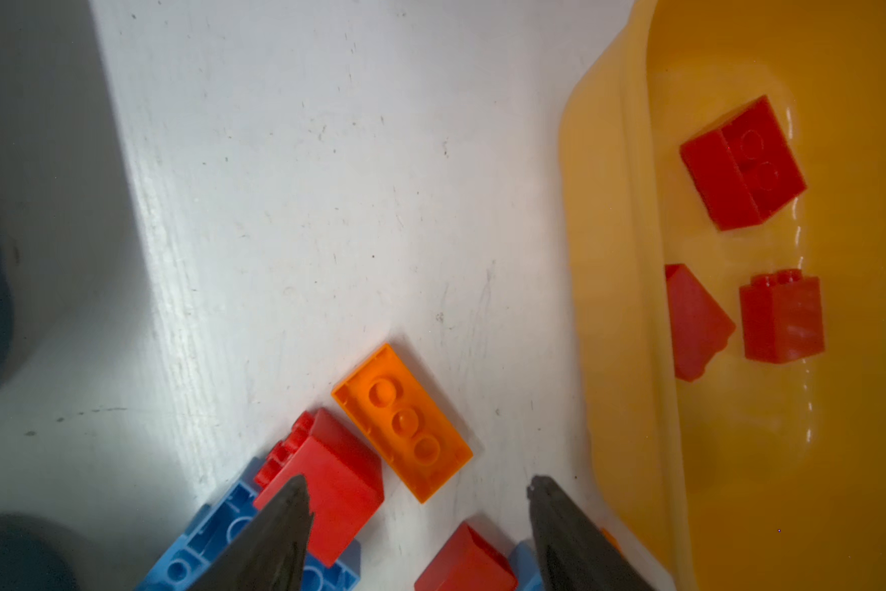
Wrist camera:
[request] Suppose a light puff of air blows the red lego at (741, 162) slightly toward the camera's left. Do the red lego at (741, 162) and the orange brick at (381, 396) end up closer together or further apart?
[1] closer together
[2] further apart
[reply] 1
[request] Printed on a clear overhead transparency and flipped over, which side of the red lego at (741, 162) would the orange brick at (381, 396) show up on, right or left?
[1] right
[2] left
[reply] 1
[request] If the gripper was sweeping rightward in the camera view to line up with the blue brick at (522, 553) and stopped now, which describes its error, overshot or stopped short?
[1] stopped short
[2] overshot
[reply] 1
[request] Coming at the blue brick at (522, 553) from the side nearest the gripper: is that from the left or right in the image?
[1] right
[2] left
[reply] 2
